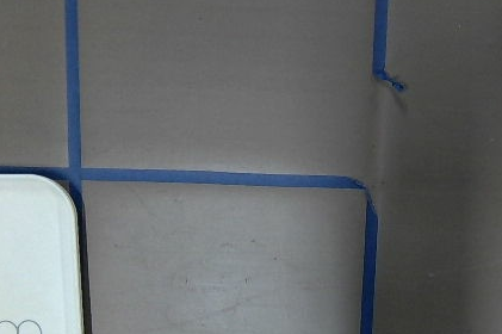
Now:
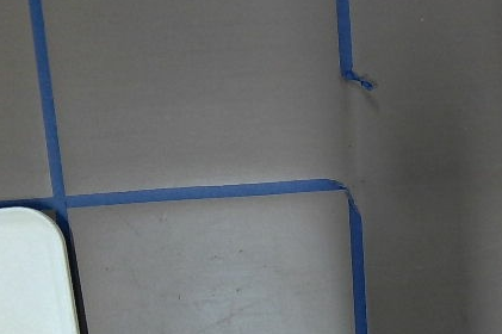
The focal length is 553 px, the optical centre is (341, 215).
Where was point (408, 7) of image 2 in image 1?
[447, 13]
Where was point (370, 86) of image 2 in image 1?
[401, 88]
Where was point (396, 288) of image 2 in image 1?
[405, 292]
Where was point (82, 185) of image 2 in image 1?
[99, 158]
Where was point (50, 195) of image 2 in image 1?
[66, 165]
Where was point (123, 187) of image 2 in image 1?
[141, 165]
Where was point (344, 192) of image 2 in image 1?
[363, 192]
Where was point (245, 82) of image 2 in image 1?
[275, 71]
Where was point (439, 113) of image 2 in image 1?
[466, 122]
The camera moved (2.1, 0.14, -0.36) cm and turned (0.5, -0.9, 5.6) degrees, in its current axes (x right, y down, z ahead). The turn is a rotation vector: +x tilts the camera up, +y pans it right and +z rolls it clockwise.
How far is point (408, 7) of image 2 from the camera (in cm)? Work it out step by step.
Match in image 1: (447, 13)
Lens distortion: small
Without the rotation = (447, 13) rotated by (-0.5, 0.9, -5.6) degrees = (436, 8)
Disparity in x = 436 - 408 = 28 px
Pixels from centre = 436 - 341 = 95 px
Depth = (focal length * move right - pixels from centre * move ahead) / disparity = (553 * 2.1 - 95 * (-0.36)) / 28 = (1161.3 - (-34.2)) / 28 = 1195.5 / 28 = 42.7 cm
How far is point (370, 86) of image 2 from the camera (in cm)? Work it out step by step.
Match in image 1: (401, 88)
Lens distortion: small
Without the rotation = (401, 88) rotated by (-0.5, 0.9, -5.6) degrees = (397, 87)
Disparity in x = 397 - 370 = 27 px
Pixels from centre = 397 - 341 = 56 px
Depth = (focal length * move right - pixels from centre * move ahead) / disparity = (553 * 2.1 - 56 * (-0.36)) / 27 = (1161.3 - (-20.16)) / 27 = 1181.46 / 27 = 43.8 cm
